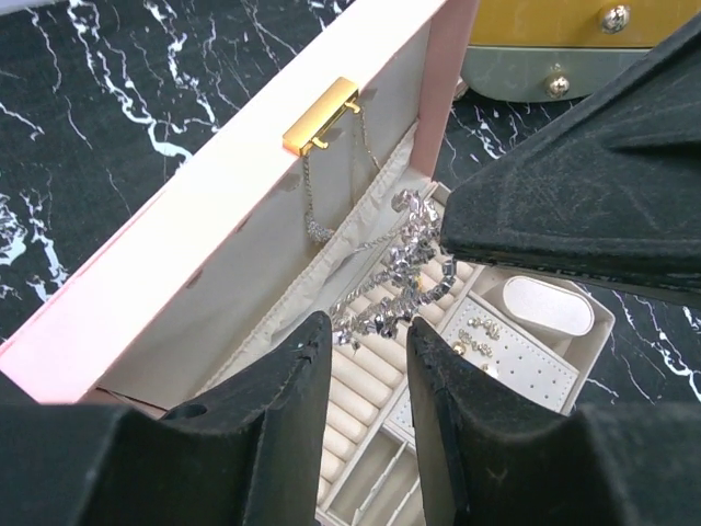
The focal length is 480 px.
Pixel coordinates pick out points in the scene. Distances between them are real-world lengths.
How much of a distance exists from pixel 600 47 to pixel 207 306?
0.39 m

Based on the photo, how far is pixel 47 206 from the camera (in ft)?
1.24

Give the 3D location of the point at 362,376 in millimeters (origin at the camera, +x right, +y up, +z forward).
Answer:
(8, -74, 307)

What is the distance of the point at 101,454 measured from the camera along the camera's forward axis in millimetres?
32

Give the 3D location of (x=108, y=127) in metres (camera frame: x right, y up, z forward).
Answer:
(-0.201, 0.113, 0.404)

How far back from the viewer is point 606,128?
0.289ft

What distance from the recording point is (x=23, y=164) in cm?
38.3

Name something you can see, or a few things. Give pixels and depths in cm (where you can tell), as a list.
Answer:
- white oval cushion (546,306): 32.6 cm
- gold clasp (319,115): 15.2 cm
- sparkling rhinestone chain (402,273)

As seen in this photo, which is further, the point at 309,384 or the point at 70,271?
the point at 70,271

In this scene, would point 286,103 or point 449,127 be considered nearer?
point 286,103

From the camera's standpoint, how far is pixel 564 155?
9.0 cm

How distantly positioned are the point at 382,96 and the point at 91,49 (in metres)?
0.32

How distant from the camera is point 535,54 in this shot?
38.5 centimetres

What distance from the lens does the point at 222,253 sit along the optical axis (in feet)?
0.61

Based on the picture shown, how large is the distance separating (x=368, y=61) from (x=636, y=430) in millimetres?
158

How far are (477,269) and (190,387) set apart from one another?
202 millimetres

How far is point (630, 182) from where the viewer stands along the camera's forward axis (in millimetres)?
84

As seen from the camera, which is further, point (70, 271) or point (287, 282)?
point (70, 271)
